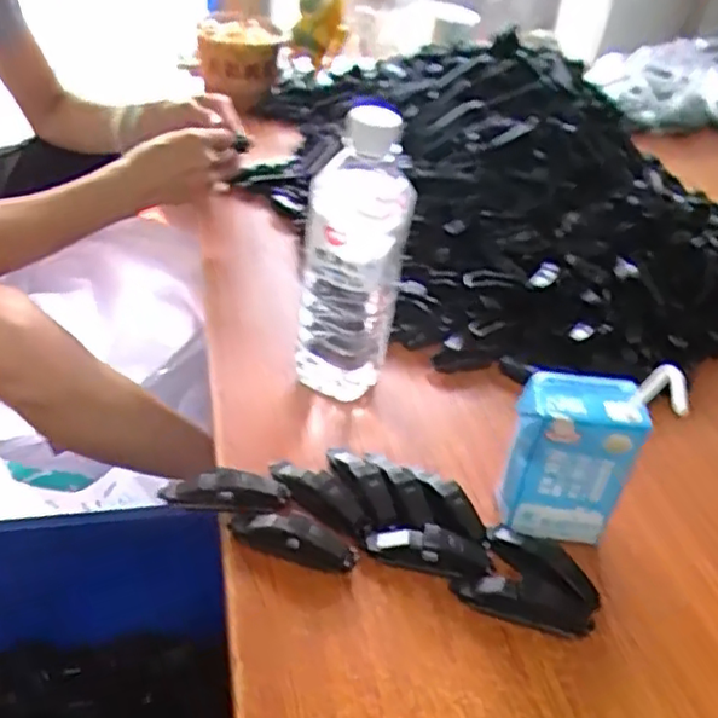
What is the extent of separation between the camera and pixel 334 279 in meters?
0.538

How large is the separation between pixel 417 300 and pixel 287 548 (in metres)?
0.283

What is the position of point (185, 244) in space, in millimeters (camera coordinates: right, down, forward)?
(-230, -152, 1020)

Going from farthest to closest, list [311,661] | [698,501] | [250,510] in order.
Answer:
1. [698,501]
2. [250,510]
3. [311,661]

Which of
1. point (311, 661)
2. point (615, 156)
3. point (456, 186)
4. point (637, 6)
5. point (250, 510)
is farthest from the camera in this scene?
point (637, 6)

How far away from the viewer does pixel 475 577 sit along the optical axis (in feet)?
1.512

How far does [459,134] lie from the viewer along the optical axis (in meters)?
0.836

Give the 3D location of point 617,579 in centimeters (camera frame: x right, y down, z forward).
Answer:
(16.1, 13.7, 47.8)

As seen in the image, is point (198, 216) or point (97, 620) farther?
point (97, 620)

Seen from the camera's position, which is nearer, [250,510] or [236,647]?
[236,647]

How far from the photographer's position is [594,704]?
41.5 cm

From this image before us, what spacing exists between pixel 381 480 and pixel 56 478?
65.8cm

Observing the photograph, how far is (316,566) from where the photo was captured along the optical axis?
46.3 cm

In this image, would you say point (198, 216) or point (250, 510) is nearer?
point (250, 510)

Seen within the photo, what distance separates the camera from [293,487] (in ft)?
1.630

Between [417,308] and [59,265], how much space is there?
21.88 inches

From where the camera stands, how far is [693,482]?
0.562 m

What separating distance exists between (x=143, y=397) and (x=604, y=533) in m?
0.380

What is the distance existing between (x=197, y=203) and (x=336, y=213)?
0.279 m

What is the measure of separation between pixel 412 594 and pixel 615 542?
0.145 metres

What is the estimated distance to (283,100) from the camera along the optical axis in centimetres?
107.3

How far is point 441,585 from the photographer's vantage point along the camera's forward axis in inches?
18.16

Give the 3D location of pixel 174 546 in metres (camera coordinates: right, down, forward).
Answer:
(-0.200, 0.204, 0.831)
